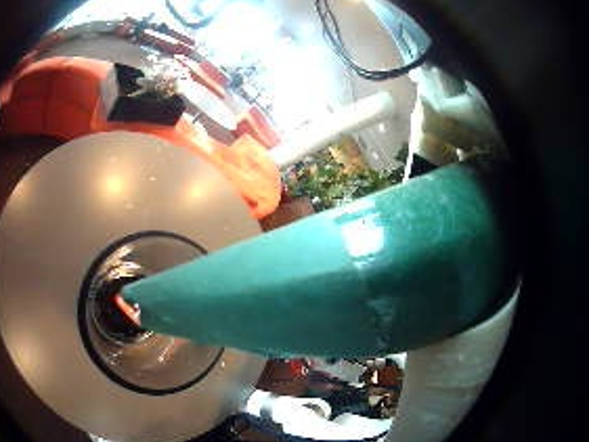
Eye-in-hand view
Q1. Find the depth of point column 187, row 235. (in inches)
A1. I'd say 13.8 inches.

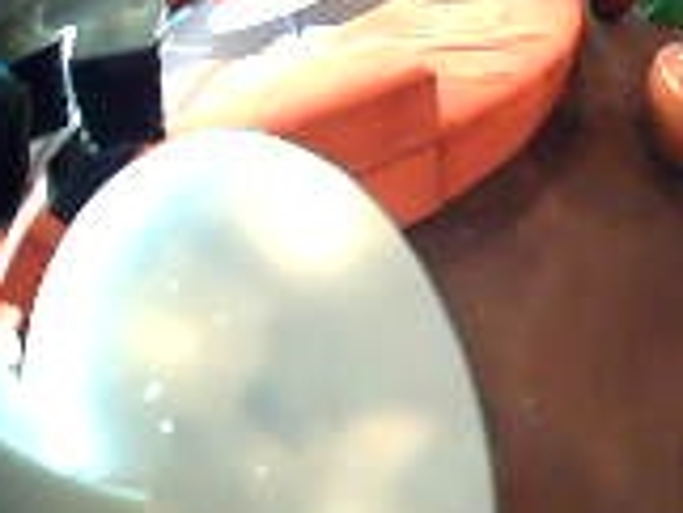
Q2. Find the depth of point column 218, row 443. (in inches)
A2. I'd say 12.4 inches.

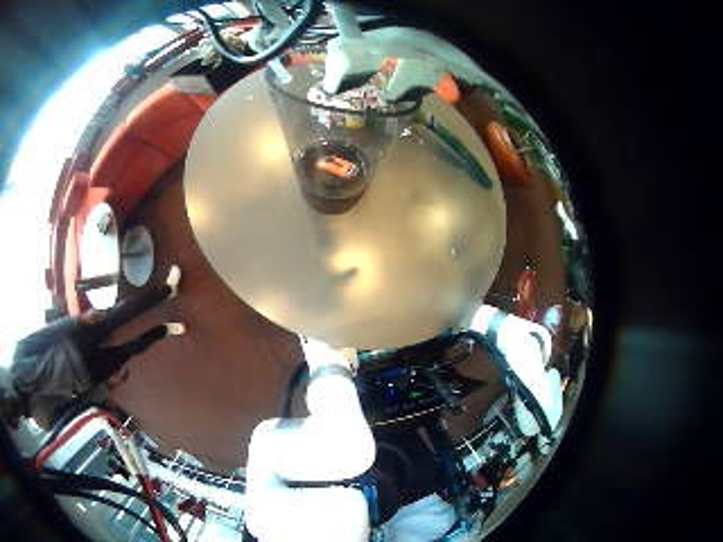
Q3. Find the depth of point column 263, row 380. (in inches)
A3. I'd say 53.0 inches.

